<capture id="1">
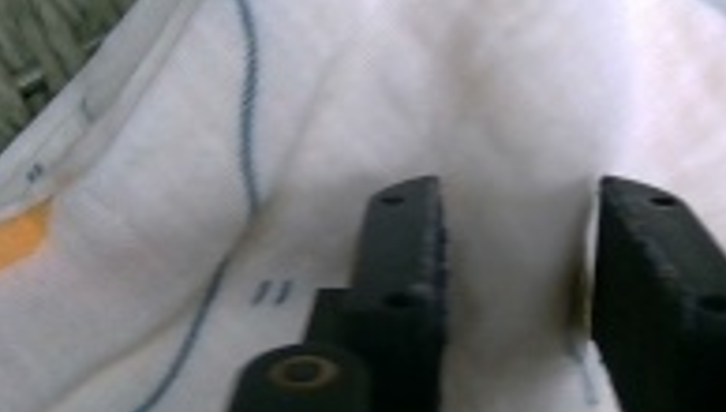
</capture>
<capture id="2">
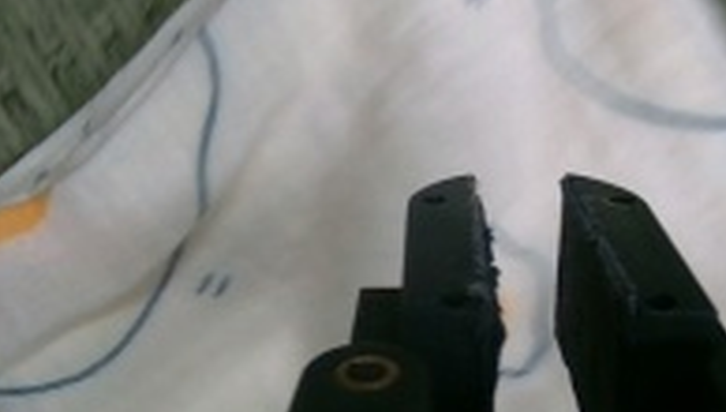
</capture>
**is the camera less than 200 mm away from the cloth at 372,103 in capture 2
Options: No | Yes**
Yes

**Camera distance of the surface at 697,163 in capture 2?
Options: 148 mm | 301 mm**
148 mm

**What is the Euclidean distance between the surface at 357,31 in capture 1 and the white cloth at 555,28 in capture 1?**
25 mm

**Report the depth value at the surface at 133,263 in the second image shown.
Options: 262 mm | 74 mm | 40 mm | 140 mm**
140 mm

